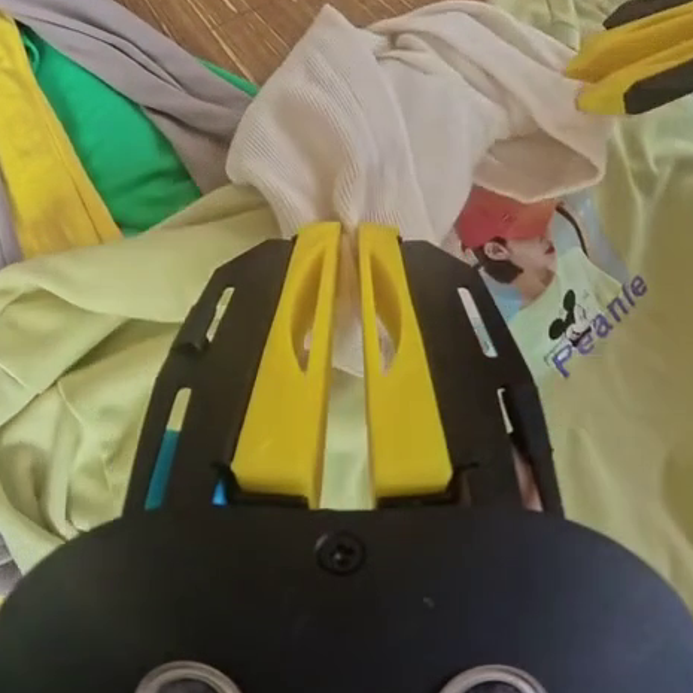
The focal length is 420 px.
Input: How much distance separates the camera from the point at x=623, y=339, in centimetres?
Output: approximately 23.9 cm
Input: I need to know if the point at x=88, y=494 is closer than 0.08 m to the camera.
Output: no
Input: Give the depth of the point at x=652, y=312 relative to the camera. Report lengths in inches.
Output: approximately 9.4 in
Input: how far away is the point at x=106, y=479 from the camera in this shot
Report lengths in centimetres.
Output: approximately 17.0 cm
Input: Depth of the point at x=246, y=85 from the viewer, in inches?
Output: approximately 10.0 in
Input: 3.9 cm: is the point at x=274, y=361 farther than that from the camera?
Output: yes
